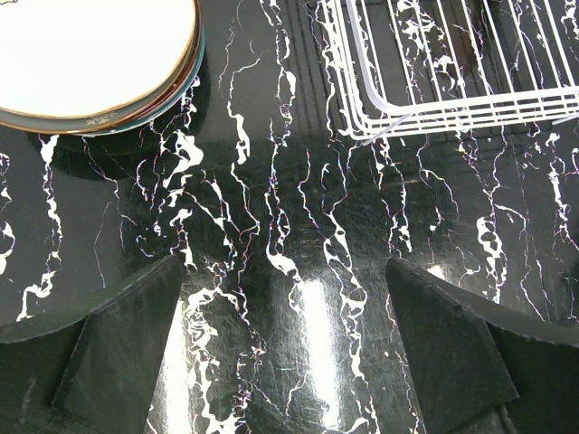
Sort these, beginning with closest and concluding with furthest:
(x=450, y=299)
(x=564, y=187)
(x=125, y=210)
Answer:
(x=450, y=299), (x=125, y=210), (x=564, y=187)

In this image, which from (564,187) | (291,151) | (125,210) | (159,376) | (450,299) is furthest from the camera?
(564,187)

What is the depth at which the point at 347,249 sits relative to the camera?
1.121 feet

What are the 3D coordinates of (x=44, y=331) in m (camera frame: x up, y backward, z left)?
(-0.022, -0.071, 0.050)

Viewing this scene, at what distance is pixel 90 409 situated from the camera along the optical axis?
81 millimetres

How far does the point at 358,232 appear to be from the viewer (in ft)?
1.137

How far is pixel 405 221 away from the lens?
0.355m

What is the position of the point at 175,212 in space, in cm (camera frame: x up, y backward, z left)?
(0.8, -32.6, 10.7)

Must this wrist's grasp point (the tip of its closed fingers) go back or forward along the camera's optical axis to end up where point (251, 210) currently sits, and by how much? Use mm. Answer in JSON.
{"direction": "forward", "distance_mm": 187}

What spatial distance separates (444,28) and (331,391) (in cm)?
41.6

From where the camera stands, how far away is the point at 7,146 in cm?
31.6

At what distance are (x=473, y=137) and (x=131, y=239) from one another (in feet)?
1.205

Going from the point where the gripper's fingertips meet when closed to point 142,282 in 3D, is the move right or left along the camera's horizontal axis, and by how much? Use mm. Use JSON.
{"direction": "left", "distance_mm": 45}

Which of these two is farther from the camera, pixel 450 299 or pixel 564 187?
pixel 564 187

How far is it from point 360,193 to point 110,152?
0.797 feet

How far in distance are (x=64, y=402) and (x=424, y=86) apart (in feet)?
1.366

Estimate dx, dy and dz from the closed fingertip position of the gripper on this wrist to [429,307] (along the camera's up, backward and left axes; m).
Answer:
(-0.008, 0.041, -0.044)

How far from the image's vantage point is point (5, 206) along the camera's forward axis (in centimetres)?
30.7

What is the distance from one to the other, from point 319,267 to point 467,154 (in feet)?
0.676

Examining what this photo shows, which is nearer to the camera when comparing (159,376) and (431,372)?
(431,372)

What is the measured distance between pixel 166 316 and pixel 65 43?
26.3cm

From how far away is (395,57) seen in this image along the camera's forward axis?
391 millimetres

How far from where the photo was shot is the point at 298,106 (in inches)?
14.31

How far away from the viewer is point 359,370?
0.322 metres

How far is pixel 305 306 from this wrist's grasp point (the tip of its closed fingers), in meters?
0.187

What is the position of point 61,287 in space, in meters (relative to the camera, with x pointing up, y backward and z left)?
(-0.058, -0.300, 0.198)

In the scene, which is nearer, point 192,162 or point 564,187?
point 192,162
